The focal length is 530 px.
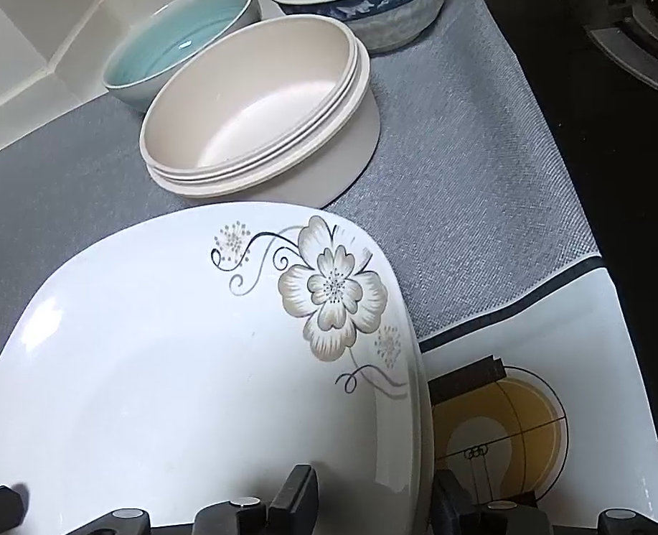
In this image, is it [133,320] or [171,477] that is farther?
[133,320]

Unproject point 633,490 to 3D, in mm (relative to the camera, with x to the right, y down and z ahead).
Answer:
(91, 64, 129)

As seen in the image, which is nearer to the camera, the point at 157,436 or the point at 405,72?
the point at 157,436

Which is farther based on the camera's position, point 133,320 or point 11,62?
point 11,62

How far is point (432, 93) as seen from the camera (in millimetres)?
278

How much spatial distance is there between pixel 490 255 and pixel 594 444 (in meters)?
0.086

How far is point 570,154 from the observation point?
0.226 metres

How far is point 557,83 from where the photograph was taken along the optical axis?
25.4cm

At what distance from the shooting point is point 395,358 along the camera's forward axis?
14.7 centimetres

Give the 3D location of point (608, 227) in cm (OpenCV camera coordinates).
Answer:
(11.4, -2.0, 19.9)

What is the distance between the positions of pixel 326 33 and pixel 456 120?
8.4cm

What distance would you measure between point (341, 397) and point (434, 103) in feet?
0.586

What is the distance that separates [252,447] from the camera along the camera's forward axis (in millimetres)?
172

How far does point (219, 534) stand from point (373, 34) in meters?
0.287

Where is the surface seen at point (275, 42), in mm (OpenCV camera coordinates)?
(-32, -132, 291)

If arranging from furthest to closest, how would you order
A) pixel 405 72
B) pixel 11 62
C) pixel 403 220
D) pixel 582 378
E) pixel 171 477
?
pixel 11 62
pixel 405 72
pixel 403 220
pixel 171 477
pixel 582 378

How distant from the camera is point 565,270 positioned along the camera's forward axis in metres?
0.171

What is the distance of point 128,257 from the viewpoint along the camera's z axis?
0.211m

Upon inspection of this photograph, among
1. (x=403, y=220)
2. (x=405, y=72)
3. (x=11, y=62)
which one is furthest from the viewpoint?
(x=11, y=62)

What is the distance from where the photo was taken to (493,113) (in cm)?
23.4

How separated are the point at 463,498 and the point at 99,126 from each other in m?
0.415

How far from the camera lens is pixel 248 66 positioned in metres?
0.304

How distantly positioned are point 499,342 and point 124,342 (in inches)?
5.83
